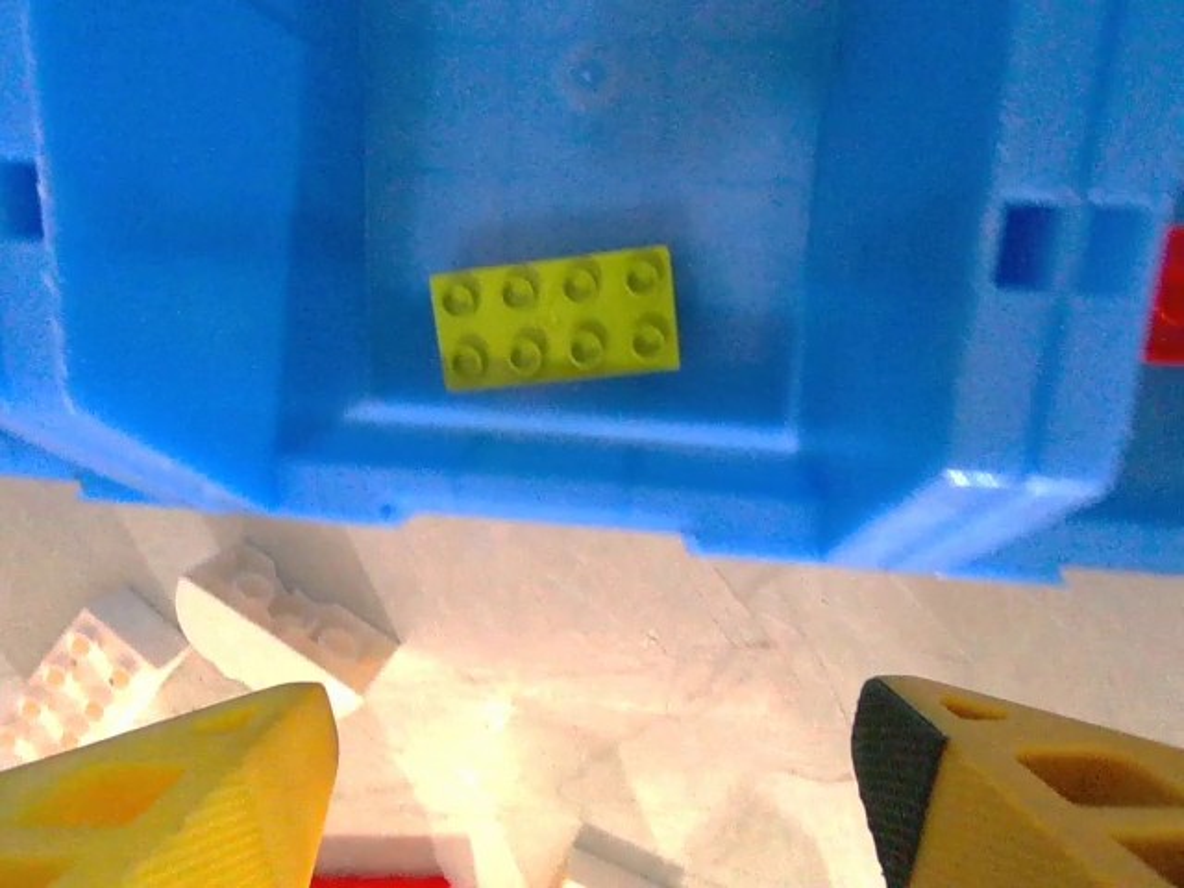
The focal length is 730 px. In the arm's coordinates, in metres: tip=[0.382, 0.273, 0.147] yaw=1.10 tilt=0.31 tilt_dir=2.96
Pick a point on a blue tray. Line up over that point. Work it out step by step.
Blue tray: at (907, 198)
Spot straight below the gripper: (622, 545)
Offset right in the image ≈ 0.051 m
Offset up in the image ≈ 0.071 m
Image right, in the arm's axes = (cos(yaw), sin(yaw)) = (cos(1.10), sin(1.10)) = (0.454, 0.891)
Image up, in the arm's axes = (-sin(yaw), cos(yaw)) = (-0.891, 0.454)
Move = offset right · image right + offset up · image up = 0.051 · (0.454, 0.891) + 0.071 · (-0.891, 0.454) = (-0.040, 0.078) m
Goal = tip + move = (0.382, 0.273) + (-0.040, 0.078) = (0.342, 0.351) m
Distance to move = √((-0.040)² + 0.078²) = 0.088 m
Lined up already (within 0.02 m)? 0.088 ≥ 0.02, so no
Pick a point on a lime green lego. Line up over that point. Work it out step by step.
Lime green lego: at (589, 315)
Spot straight below the gripper: (622, 545)
Offset right in the image ≈ -0.010 m
Offset up in the image ≈ 0.052 m
Image right, in the arm's axes = (cos(yaw), sin(yaw)) = (cos(1.10), sin(1.10)) = (0.454, 0.891)
Image up, in the arm's axes = (-sin(yaw), cos(yaw)) = (-0.891, 0.454)
Move = offset right · image right + offset up · image up = -0.010 · (0.454, 0.891) + 0.052 · (-0.891, 0.454) = (-0.051, 0.015) m
Goal = tip + move = (0.382, 0.273) + (-0.051, 0.015) = (0.331, 0.288) m
Distance to move = √((-0.051)² + 0.015²) = 0.053 m
Lined up already (within 0.02 m)? 0.053 ≥ 0.02, so no
